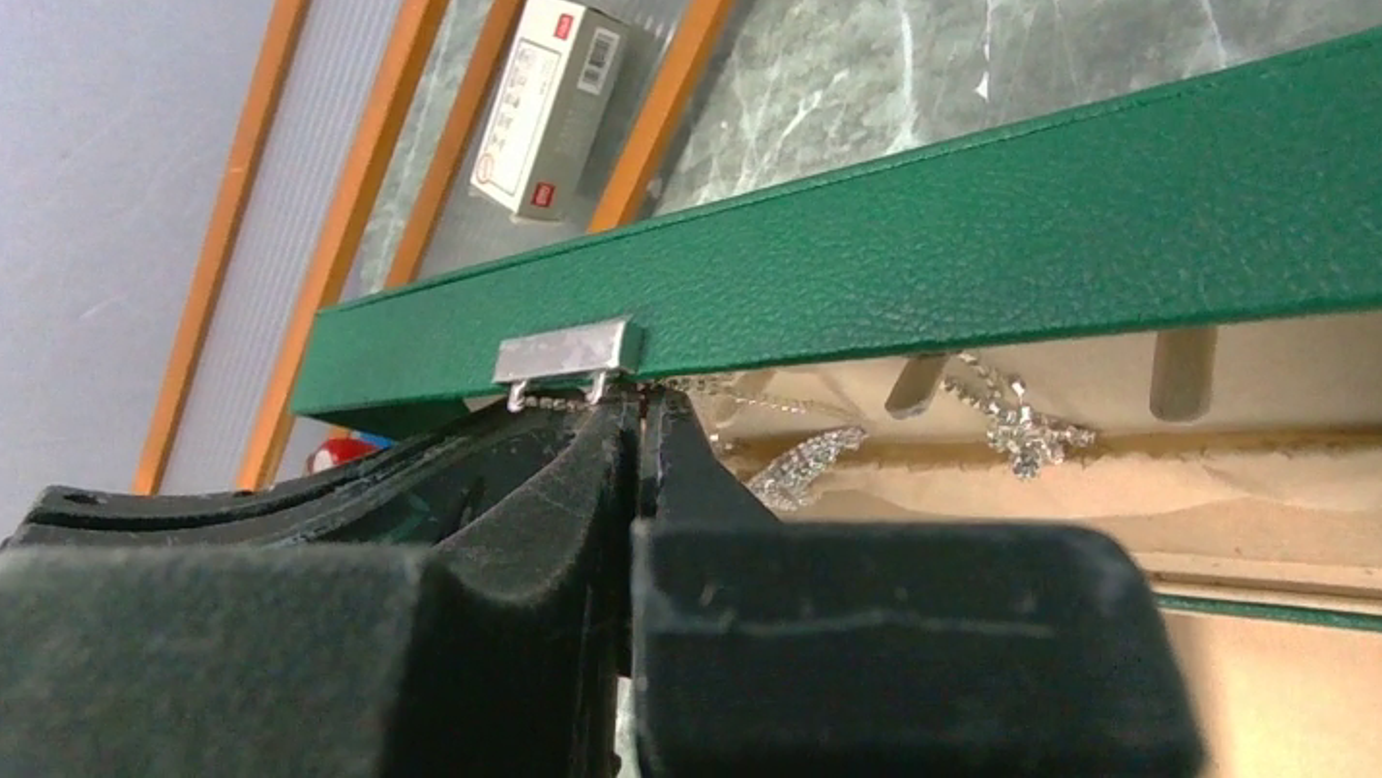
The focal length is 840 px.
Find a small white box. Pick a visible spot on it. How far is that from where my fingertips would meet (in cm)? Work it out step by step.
Where the fingertips would meet: at (652, 415), depth ≈ 14.9 cm
Small white box: at (558, 76), depth ≈ 42.6 cm
Forward = object depth − fingertip depth = 42.6 − 14.9 = 27.7 cm
Right of the fingertips ≈ -5.8 cm
Down from the fingertips ≈ -13.7 cm
Straight-line distance = √(forward² + right² + down²) = √(27.7² + (-5.8)² + (-13.7)²) = 31.4 cm
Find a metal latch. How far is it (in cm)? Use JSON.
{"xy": [593, 351], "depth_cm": 14.3}
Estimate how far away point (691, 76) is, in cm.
41.0
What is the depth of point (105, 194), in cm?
56.6
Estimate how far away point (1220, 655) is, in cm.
22.3
